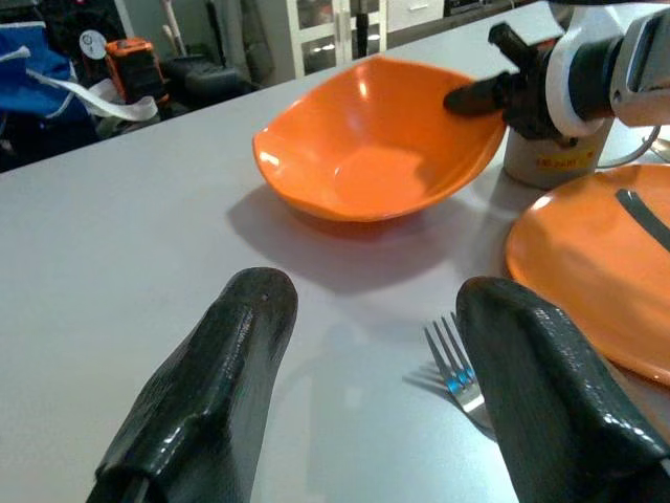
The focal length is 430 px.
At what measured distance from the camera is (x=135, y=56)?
26.32 inches

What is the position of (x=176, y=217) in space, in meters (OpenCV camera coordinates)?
(-0.146, -0.030, 0.378)

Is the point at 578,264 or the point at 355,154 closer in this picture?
the point at 578,264

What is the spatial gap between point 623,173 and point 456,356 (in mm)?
246

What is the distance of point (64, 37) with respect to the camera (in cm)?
78.9

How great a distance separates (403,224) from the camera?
1.132 feet

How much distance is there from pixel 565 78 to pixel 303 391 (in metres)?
0.246

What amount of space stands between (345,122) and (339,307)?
8.50 inches

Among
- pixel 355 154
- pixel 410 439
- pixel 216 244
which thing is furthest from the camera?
pixel 355 154

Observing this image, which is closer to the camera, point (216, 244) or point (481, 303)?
point (481, 303)

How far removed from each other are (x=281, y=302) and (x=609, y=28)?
0.965 ft

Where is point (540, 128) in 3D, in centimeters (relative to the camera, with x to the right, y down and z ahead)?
(14.0, -8.6, 29.7)

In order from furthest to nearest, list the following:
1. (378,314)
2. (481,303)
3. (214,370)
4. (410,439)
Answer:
1. (378,314)
2. (410,439)
3. (481,303)
4. (214,370)

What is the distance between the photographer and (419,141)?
15.72 inches

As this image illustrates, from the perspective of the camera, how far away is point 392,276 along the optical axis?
0.297m

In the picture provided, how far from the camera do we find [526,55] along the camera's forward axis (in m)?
0.281

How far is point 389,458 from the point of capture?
0.196 meters

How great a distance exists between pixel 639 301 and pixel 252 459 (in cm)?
26.8

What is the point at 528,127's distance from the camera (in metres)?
0.304

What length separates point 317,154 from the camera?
1.317ft

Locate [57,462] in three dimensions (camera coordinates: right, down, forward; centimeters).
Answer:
(-13.7, 10.2, 20.4)

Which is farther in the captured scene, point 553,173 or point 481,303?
point 553,173

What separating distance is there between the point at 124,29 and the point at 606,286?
1.006 meters
